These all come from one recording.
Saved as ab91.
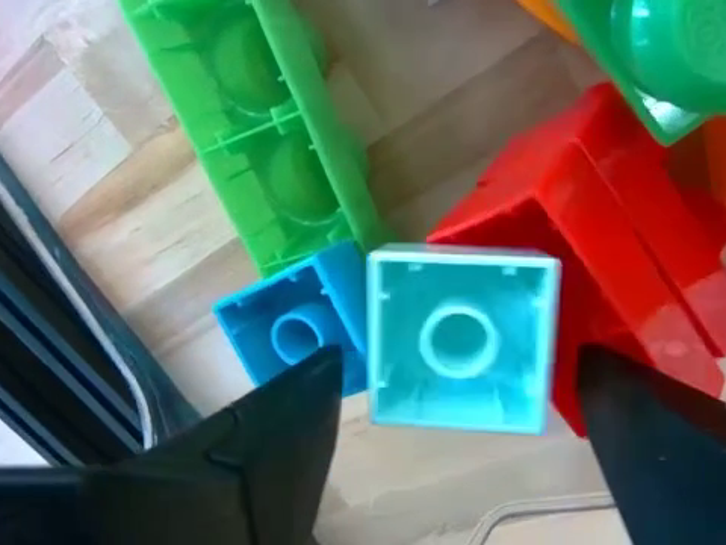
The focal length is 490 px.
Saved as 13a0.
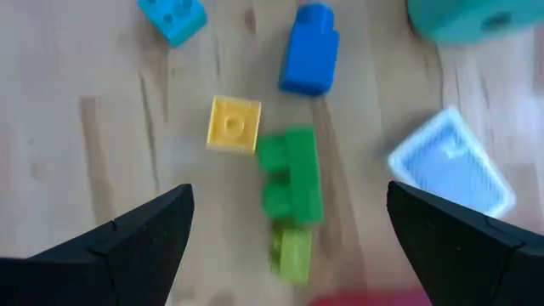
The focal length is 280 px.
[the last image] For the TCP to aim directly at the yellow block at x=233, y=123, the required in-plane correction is 0.035 meters to the left and 0.008 meters up.
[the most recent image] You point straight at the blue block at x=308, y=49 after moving 0.013 meters to the right and 0.054 meters up.
